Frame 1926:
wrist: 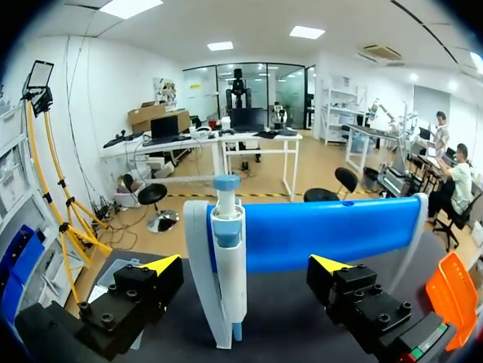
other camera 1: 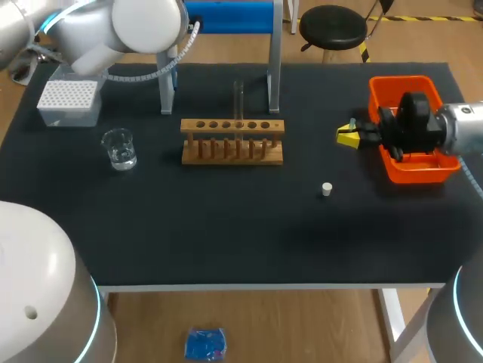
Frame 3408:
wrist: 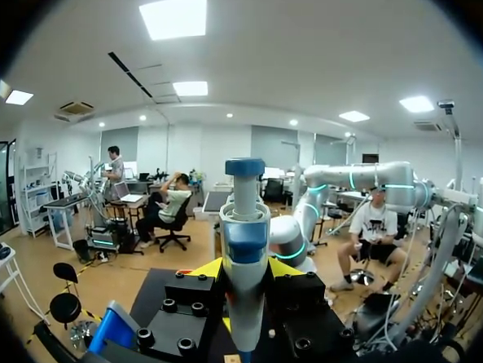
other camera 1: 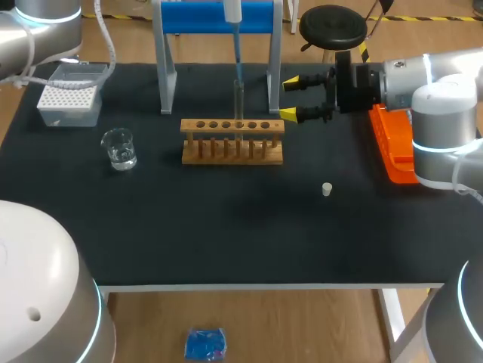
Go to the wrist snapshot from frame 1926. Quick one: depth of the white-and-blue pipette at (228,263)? 0.12 metres
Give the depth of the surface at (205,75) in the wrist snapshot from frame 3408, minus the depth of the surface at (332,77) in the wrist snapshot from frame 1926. -1.05 metres
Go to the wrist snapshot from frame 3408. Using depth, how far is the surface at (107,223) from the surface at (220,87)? 3.04 metres
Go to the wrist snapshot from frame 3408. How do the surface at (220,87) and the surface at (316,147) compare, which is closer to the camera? the surface at (220,87)
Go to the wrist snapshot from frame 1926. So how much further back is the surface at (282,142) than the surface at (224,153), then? 2.33 metres
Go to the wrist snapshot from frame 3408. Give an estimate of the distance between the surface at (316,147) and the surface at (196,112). 4.35 metres
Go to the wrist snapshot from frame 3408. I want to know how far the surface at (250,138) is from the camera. 5.46 metres
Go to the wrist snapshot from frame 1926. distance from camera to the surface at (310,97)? 4.83 metres
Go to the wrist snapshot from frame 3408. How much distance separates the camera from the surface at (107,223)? 2.12 metres
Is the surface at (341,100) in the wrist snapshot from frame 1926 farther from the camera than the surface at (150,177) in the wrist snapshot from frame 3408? nope
